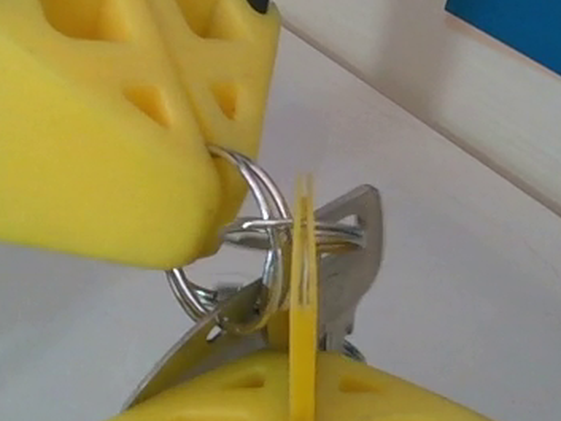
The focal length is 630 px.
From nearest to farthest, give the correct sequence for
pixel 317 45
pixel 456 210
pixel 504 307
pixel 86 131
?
pixel 86 131 → pixel 504 307 → pixel 456 210 → pixel 317 45

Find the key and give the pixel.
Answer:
(348, 272)

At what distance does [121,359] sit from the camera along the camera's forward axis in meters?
0.49

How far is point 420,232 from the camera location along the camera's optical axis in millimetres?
601

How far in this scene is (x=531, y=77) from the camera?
0.60 metres

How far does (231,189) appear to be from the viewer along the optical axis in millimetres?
76

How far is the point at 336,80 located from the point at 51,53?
705 millimetres

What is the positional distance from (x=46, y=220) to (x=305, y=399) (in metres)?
0.04

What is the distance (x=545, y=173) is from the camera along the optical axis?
0.64 m

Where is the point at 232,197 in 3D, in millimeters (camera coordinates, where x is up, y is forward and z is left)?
(2, 77, 6)

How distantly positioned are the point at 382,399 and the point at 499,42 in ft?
1.97

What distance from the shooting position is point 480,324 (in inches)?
21.21

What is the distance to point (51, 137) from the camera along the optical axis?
7.0cm

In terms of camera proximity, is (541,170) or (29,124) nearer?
(29,124)

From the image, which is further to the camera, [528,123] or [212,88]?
[528,123]

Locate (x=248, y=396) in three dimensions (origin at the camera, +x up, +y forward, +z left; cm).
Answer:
(-2.2, 7.8, 0.4)

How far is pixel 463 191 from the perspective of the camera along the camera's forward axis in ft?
2.11
